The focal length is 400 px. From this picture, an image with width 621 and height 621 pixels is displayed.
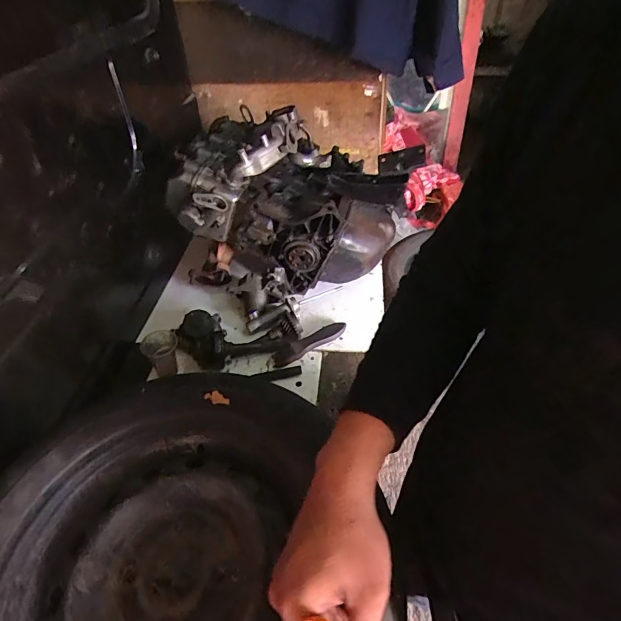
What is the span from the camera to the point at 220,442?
57.4 cm

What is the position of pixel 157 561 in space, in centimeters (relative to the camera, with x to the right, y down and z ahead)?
(-19.1, 31.3, 50.3)

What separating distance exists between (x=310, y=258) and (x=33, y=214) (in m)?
0.670

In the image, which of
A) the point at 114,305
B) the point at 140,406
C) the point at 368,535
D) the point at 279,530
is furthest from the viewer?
the point at 114,305

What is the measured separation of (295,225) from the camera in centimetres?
84.6

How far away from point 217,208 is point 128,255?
0.227 metres

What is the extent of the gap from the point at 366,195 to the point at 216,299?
0.437 metres

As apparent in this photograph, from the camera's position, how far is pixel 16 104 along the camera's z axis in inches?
26.90

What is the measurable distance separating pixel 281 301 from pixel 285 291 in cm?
3.2

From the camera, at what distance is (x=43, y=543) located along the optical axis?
0.500 m

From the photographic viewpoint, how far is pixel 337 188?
2.943ft

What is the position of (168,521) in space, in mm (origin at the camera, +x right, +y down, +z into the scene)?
(-187, 277, 529)

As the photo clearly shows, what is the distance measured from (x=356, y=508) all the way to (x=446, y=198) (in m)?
2.036

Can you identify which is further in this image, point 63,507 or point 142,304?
point 142,304

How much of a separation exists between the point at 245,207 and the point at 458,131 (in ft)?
6.035

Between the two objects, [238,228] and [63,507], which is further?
[238,228]

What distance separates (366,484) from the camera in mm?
306

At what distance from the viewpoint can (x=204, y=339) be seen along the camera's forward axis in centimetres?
82.6

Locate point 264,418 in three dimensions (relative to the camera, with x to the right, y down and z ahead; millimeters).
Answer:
(-64, 150, 561)

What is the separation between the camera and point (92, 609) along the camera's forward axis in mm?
462

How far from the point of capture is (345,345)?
0.887 meters

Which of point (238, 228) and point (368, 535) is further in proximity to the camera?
point (238, 228)

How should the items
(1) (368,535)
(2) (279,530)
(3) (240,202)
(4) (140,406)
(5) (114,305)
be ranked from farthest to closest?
(5) (114,305), (3) (240,202), (4) (140,406), (2) (279,530), (1) (368,535)
